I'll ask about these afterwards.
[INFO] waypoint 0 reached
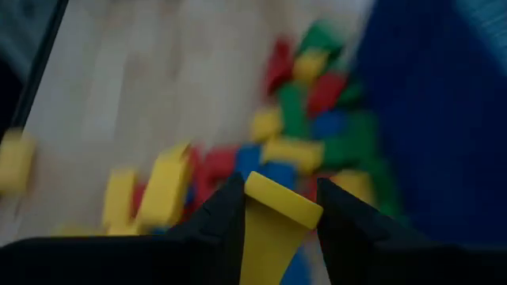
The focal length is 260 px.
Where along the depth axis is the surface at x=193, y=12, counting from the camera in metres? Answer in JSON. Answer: {"estimate_m": 0.446}
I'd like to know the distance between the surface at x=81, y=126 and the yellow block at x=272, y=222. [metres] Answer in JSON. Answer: {"estimate_m": 0.338}
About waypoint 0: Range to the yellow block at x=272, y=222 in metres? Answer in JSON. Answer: {"estimate_m": 0.099}
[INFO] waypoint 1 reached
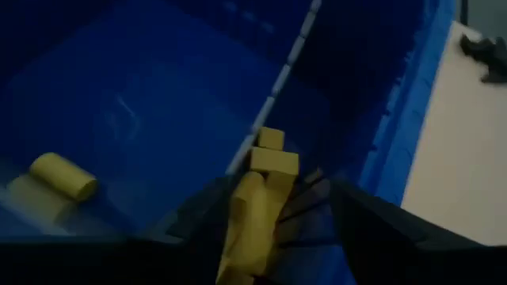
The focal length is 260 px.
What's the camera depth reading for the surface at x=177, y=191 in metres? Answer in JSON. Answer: {"estimate_m": 0.306}
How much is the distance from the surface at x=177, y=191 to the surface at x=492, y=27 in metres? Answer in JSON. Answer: {"estimate_m": 3.122}
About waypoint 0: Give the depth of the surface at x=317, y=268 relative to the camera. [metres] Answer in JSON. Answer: {"estimate_m": 0.256}
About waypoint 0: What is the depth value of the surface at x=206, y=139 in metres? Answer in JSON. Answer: {"estimate_m": 0.327}
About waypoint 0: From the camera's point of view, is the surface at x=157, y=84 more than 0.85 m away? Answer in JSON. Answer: {"estimate": false}
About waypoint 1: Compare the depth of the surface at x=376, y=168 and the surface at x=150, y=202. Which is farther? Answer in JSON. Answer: {"estimate": "surface at x=150, y=202"}
